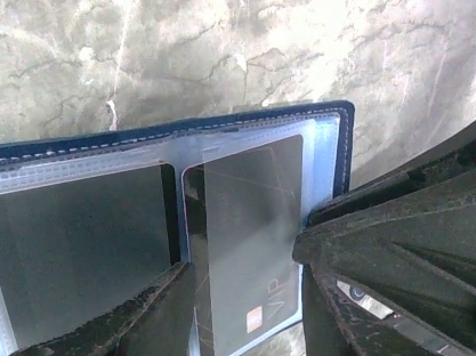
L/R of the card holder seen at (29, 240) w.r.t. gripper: left
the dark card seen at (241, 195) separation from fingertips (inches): 1.3
